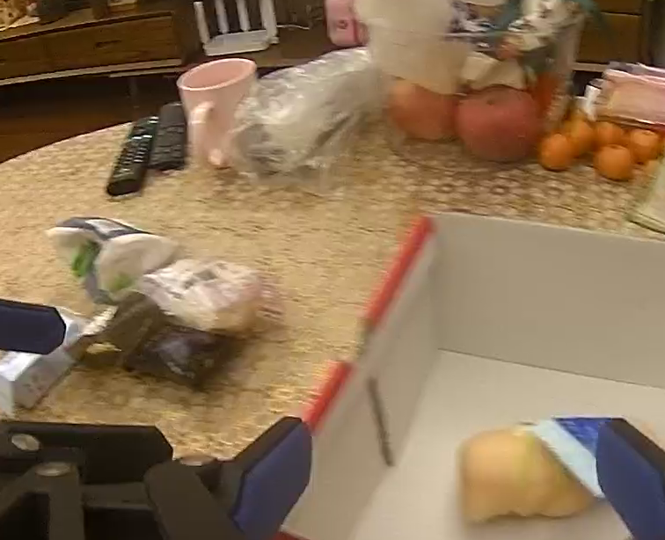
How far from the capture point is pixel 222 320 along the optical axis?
0.426 m

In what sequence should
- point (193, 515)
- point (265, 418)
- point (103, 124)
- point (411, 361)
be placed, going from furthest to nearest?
point (103, 124)
point (265, 418)
point (411, 361)
point (193, 515)

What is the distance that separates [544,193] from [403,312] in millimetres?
284

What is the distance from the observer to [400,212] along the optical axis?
1.892 ft

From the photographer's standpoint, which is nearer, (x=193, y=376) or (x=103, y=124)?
(x=193, y=376)

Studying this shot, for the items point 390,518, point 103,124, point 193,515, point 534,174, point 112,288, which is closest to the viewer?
point 193,515

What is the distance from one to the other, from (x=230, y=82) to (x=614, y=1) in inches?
48.83

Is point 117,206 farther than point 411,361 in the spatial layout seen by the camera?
Yes

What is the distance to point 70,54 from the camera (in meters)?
2.104

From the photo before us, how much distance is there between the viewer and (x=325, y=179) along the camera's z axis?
2.035ft

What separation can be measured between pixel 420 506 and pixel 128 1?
80.61 inches

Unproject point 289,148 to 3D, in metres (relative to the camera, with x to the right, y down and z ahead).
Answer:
(-0.042, -0.115, 0.617)

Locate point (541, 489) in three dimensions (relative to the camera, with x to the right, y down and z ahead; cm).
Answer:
(9.9, 10.8, 29.6)

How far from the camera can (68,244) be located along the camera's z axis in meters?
0.537

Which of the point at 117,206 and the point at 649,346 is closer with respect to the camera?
the point at 649,346

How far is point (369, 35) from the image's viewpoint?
585 millimetres

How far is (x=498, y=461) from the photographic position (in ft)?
1.001

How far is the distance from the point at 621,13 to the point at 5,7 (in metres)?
2.234

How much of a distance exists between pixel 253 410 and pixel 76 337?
0.142 m

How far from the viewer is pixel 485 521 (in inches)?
12.92

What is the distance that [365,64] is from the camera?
69.0 cm

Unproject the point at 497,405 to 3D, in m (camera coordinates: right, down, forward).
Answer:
(0.101, 0.084, 0.392)
